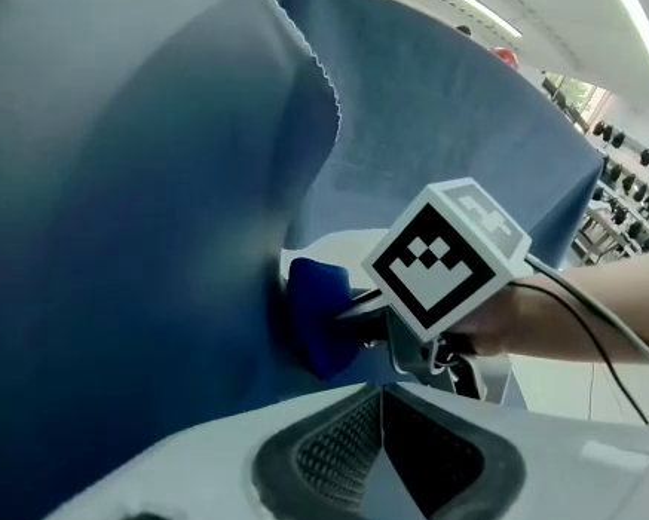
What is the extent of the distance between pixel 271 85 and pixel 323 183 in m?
0.173

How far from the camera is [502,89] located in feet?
0.597

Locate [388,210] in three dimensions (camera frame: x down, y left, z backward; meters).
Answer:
(-0.082, -0.101, -0.349)

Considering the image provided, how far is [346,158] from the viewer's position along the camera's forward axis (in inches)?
10.97

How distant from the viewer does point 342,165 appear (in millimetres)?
287

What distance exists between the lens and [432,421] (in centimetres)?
6.1

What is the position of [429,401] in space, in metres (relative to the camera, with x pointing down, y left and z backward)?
(0.058, -0.040, -0.073)

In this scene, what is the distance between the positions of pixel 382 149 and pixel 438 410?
28.7 centimetres

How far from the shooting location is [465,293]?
0.093 metres

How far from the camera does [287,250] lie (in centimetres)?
33.9

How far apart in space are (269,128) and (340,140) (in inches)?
5.34

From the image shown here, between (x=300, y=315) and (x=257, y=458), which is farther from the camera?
(x=300, y=315)

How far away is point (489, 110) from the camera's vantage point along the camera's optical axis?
207mm

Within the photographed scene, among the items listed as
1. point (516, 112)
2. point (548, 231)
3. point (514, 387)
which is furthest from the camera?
point (548, 231)

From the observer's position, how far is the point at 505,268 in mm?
78

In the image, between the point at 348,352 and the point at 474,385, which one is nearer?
the point at 474,385

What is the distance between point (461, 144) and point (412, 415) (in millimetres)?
322
